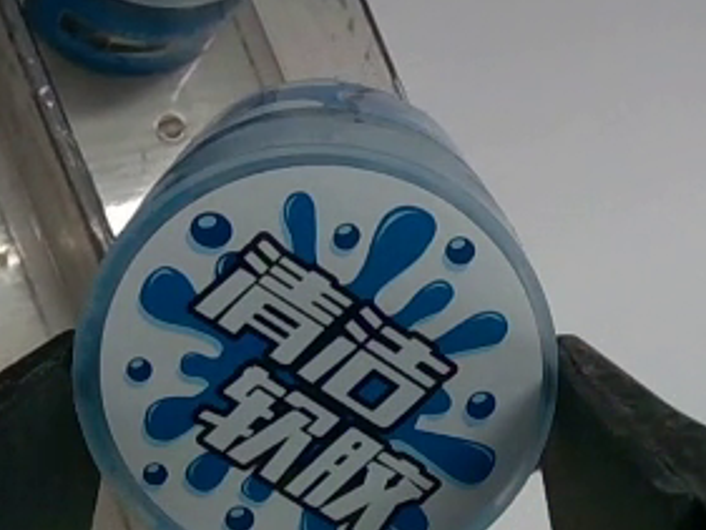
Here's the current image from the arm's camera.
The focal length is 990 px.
**Question:** If I drew a straight line from the surface at x=106, y=167 to the surface at x=260, y=445, how long would it be? Roughly is fine. Use a full sentence.
**Answer:** The Euclidean distance from the surface at x=106, y=167 to the surface at x=260, y=445 measures 151 millimeters.

**Question:** From the camera's point of view, is the surface at x=559, y=151 or the surface at x=312, y=470 farther away? Use a full sentence.
**Answer:** Measured from the camera, the farther of the surface at x=312, y=470 and the surface at x=559, y=151 is the surface at x=559, y=151.

**Question:** Is the surface at x=71, y=151 more remote from the camera than the surface at x=260, y=445? (yes/no)
**Answer:** Yes

**Question:** What's the z-distance of the surface at x=483, y=511 from the camera? Roughly is fine. Use a full sentence.
**Answer:** The distance between the lens and the surface at x=483, y=511 is 131 millimeters.

**Question:** In the actual world, the surface at x=559, y=151 is how far from the surface at x=71, y=151? Roughly is fine. Use a full sentence.
**Answer:** Between the surface at x=559, y=151 and the surface at x=71, y=151, the distance is 169 millimeters.

